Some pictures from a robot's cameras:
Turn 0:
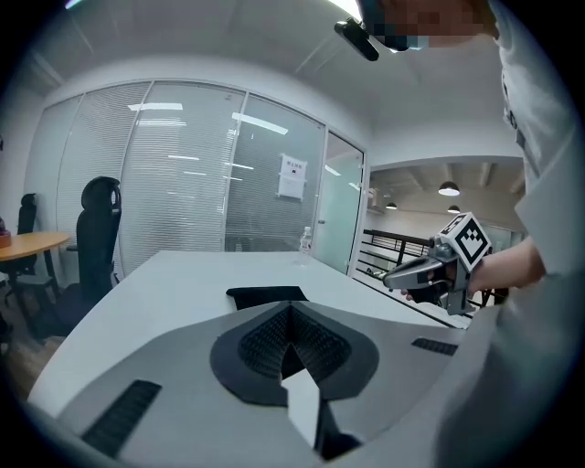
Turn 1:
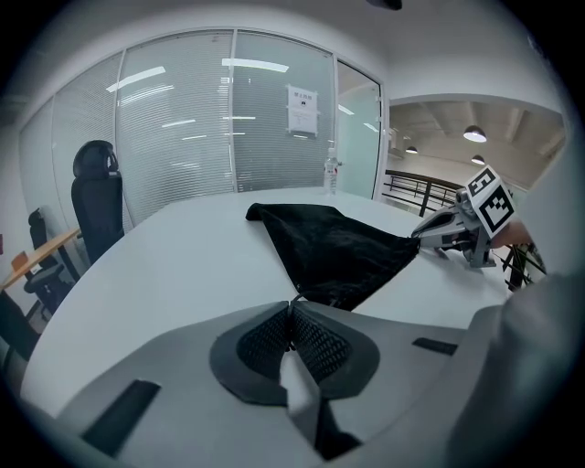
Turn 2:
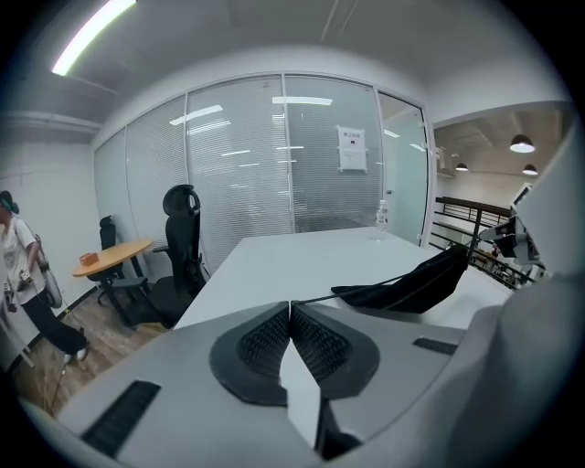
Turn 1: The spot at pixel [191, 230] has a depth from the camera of 0.30 m.
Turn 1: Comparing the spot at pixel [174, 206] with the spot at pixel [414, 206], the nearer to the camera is the spot at pixel [174, 206].
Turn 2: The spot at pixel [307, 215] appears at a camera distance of 1.42 m.
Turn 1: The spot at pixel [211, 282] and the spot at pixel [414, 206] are 2.54 m apart.
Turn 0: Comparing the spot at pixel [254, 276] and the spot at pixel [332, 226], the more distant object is the spot at pixel [332, 226].
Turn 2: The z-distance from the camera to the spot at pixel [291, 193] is 1.34 m.
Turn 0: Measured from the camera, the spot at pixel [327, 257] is 2.37 m away.
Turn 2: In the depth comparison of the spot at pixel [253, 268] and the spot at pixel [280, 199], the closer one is the spot at pixel [253, 268].
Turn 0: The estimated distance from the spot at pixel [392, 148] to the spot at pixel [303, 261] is 2.42 m.
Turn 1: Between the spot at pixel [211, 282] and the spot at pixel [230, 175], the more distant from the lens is the spot at pixel [230, 175].
